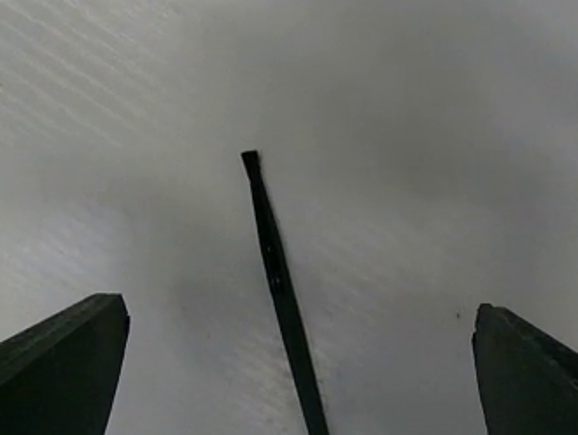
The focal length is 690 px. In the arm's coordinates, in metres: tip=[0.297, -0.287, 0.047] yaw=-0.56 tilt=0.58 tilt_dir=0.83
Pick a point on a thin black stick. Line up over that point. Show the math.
Thin black stick: pixel (277, 272)
Where the gripper would land: (284, 259)
Gap right in the picture ≈ -0.001 m
Gap up in the picture ≈ -0.003 m
Picture right, in the arm's axes = (cos(yaw), sin(yaw)) = (cos(-0.56), sin(-0.56)) = (0.847, -0.531)
Picture up, in the arm's axes = (-sin(yaw), cos(yaw)) = (0.531, 0.847)
Move = gap right × picture right + gap up × picture up = -0.001 × (0.847, -0.531) + (-0.003) × (0.531, 0.847) = (-0.002, -0.002) m
Goal = tip + move = (0.297, -0.287) + (-0.002, -0.002) = (0.295, -0.289) m
Length of the move = √((-0.002)² + (-0.002)²) = 0.003 m
Already lined up (within 0.02 m)? 0.003 < 0.02, so yes
